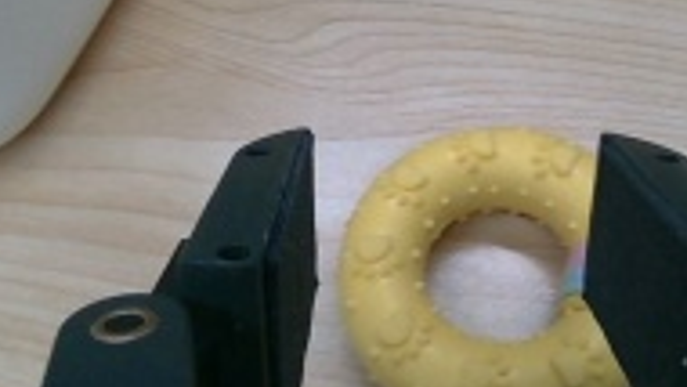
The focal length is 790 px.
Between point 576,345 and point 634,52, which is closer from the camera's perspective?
point 576,345

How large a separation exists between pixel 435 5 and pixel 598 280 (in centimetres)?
13.2

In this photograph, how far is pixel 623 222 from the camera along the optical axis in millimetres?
93

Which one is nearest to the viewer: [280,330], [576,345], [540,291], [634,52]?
[280,330]

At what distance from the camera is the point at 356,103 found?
8.13 inches

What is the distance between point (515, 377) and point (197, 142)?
103 mm

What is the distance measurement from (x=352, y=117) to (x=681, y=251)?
133mm

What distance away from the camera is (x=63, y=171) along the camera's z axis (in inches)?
8.15

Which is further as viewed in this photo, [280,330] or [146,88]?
[146,88]

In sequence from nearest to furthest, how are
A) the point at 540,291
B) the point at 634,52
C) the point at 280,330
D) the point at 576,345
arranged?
the point at 280,330 < the point at 576,345 < the point at 540,291 < the point at 634,52

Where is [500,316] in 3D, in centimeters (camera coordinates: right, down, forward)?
(3.6, 2.8, 17.6)

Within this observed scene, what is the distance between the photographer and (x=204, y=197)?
19.9cm

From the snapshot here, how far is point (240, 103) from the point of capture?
210 mm

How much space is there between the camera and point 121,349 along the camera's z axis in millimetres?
68

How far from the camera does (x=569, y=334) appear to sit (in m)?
0.151

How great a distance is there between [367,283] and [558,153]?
50 millimetres

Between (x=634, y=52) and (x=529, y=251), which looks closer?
(x=529, y=251)

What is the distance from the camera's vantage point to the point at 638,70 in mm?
201

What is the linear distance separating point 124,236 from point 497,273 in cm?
9.1

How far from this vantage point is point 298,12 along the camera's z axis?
0.728 feet

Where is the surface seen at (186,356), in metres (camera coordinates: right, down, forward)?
(-0.013, 0.014, 0.067)

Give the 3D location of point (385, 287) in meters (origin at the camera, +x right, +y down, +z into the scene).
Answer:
(0.009, 0.019, 0.162)

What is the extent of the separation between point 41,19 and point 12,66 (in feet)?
0.044
